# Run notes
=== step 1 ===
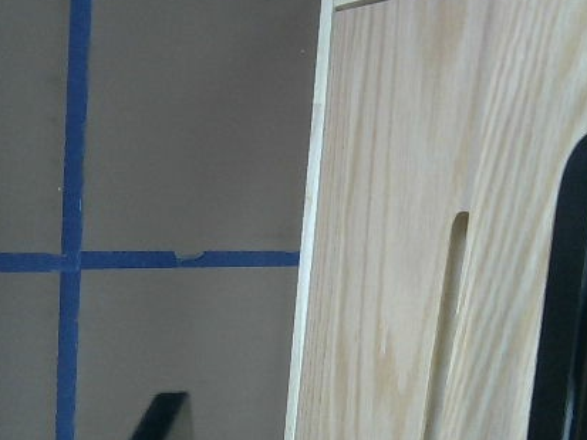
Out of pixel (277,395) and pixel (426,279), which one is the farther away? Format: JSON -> {"estimate": "pixel (277,395)"}
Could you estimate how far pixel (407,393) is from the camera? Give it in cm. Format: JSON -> {"estimate_cm": 29.6}
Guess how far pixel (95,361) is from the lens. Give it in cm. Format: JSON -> {"estimate_cm": 37.3}
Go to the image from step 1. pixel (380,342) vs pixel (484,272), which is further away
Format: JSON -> {"estimate": "pixel (380,342)"}
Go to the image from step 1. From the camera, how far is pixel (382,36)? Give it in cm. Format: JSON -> {"estimate_cm": 32.6}
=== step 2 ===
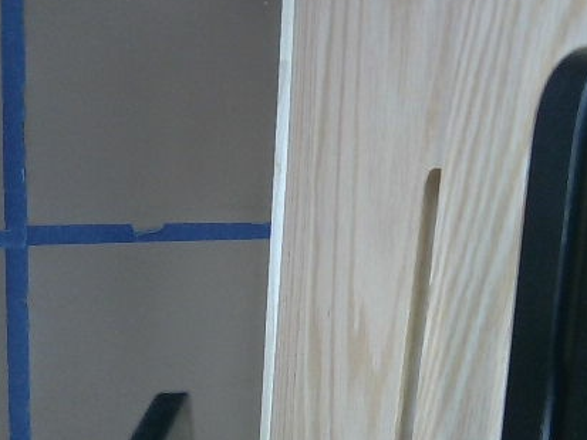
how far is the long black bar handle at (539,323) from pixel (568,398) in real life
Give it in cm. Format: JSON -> {"estimate_cm": 1.8}
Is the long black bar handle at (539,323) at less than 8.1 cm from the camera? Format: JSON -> {"estimate": false}
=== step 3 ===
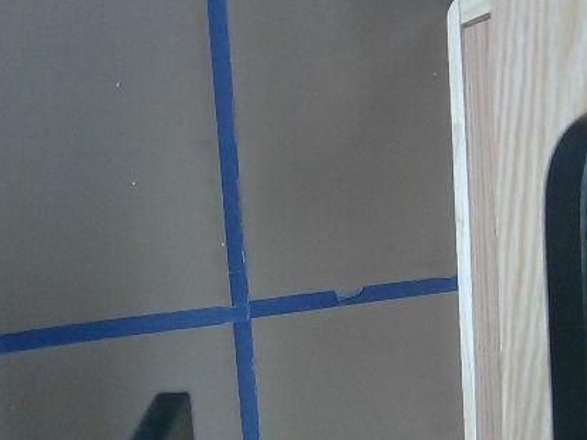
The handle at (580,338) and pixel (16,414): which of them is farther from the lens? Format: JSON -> {"estimate": "pixel (16,414)"}
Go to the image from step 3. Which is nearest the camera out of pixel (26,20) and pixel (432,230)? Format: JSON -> {"estimate": "pixel (26,20)"}
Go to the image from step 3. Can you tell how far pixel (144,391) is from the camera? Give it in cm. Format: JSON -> {"estimate_cm": 35.7}
